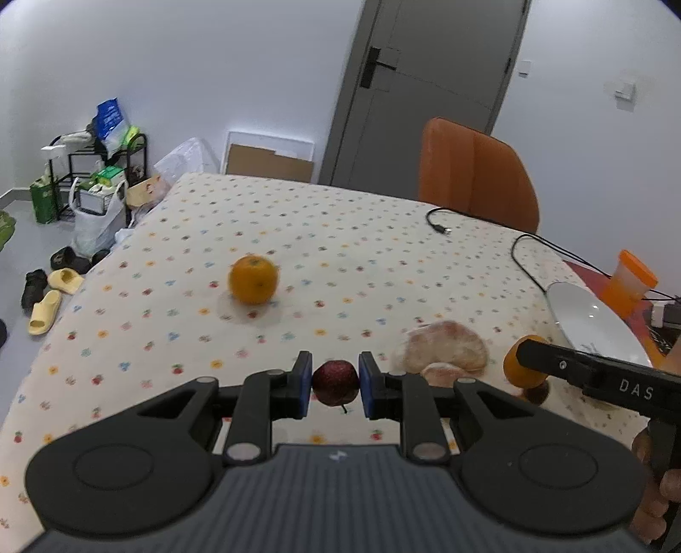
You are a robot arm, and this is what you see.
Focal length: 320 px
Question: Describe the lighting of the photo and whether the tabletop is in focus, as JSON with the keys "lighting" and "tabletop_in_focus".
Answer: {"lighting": "bright and even indoor light", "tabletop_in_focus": true}

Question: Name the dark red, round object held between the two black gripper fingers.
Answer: It looks like a dark red, round fruit or vegetable with a thin stem or root at the bottom.

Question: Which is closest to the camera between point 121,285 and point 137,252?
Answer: Point 121,285.

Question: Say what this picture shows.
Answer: A black robotic gripper holds a dark red round item over a table with a dotted cloth, with fruit and a white dish on the table and a door, a chair and a small shelf in the room behind.

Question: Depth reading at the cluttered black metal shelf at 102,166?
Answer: 126.0cm.

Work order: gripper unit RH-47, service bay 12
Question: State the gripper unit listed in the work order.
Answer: Unit RH-47

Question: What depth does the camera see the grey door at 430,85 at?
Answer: 137.6cm.

